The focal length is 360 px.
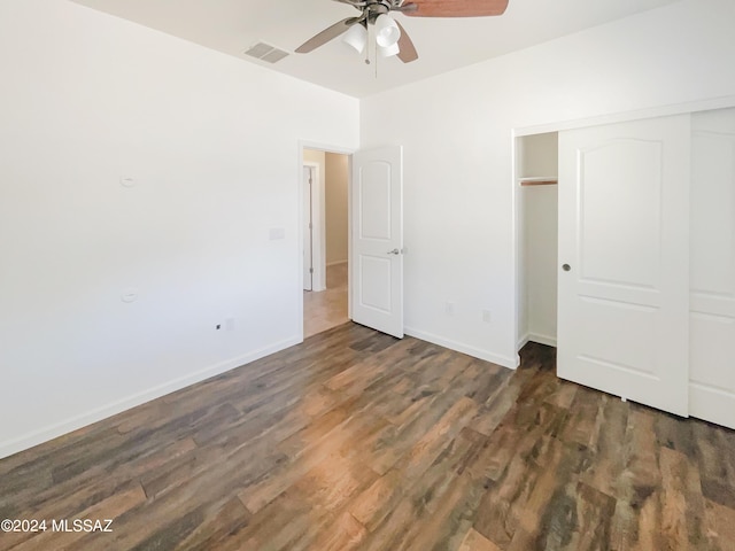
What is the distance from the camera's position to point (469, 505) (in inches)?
68.6

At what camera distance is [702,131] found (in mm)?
2275

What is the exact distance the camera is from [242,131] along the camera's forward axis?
10.5 feet

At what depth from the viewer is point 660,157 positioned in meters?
2.38

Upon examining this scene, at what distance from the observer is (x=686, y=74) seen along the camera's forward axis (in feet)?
7.43

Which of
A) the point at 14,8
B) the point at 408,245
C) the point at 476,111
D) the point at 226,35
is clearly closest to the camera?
the point at 14,8

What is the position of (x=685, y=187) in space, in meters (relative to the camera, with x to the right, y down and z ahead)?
(2.07, -0.57, 2.31)

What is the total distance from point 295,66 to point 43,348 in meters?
2.96

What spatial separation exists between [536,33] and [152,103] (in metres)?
2.92

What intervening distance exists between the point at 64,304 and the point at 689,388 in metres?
4.25

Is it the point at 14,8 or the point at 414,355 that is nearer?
the point at 14,8

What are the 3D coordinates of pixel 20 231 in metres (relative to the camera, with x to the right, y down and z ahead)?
(-2.11, -0.27, 2.16)

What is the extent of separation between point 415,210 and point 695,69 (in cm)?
231

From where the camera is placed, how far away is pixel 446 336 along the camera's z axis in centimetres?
373

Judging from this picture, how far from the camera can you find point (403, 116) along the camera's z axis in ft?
12.5

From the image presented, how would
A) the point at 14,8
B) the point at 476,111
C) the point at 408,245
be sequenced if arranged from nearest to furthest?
the point at 14,8, the point at 476,111, the point at 408,245

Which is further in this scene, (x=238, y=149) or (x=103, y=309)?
(x=238, y=149)

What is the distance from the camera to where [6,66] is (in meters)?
2.07

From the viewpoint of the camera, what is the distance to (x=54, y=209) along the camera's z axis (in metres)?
2.27

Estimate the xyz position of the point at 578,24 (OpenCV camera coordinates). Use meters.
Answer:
(1.50, -1.79, 2.53)

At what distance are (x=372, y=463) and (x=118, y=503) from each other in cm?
132

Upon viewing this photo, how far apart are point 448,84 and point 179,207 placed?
268cm

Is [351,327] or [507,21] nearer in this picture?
[507,21]
